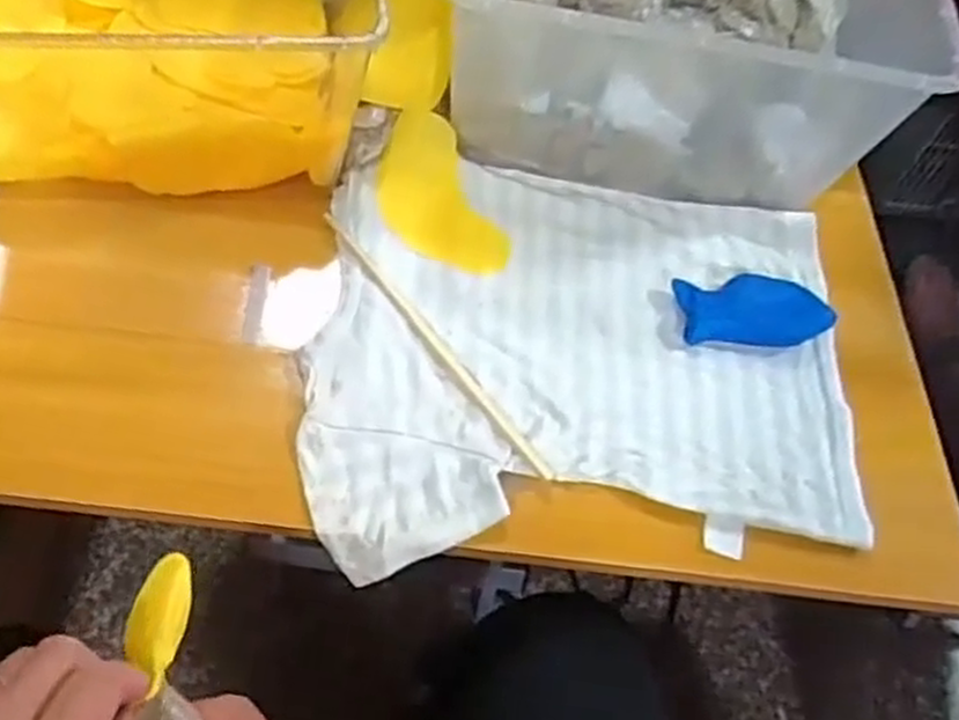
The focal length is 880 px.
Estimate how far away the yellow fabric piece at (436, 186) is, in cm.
59.0
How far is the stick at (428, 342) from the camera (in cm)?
53.2
